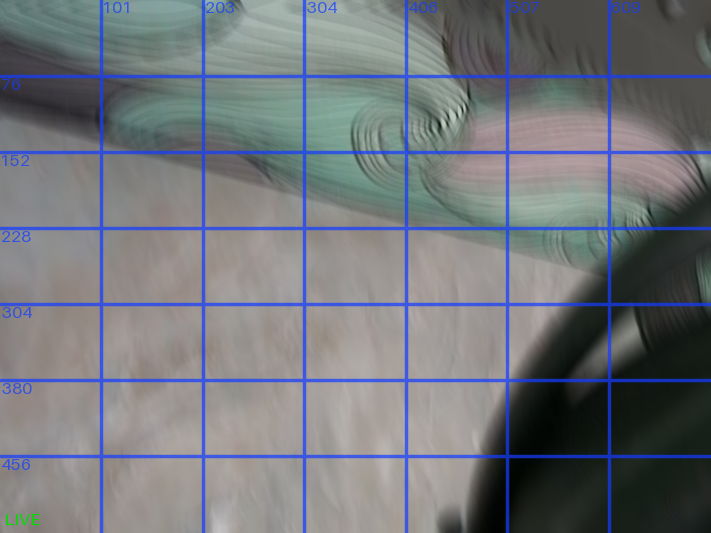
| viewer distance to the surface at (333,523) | 52.6 cm |
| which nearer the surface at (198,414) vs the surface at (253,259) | the surface at (198,414) |
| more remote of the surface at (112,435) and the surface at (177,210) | the surface at (177,210) |
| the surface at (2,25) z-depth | 54.0 cm |
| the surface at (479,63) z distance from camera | 56.5 cm |
